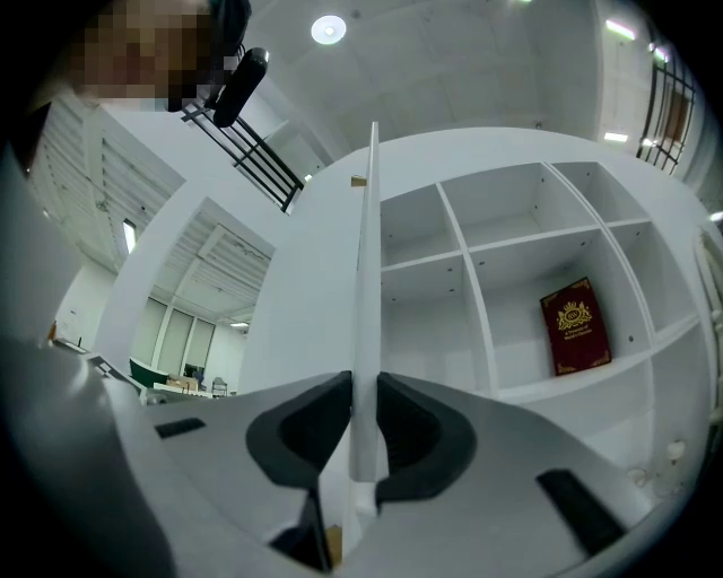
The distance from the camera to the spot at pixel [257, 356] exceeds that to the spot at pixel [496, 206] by 0.5 metres.
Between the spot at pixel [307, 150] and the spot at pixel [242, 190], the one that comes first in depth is the spot at pixel [242, 190].
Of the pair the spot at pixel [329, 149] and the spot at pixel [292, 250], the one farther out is the spot at pixel [329, 149].
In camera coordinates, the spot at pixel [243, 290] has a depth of 3.0 metres.
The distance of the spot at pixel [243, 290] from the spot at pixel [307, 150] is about 3.4 metres.
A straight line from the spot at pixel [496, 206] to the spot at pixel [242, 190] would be 2.0 metres long.
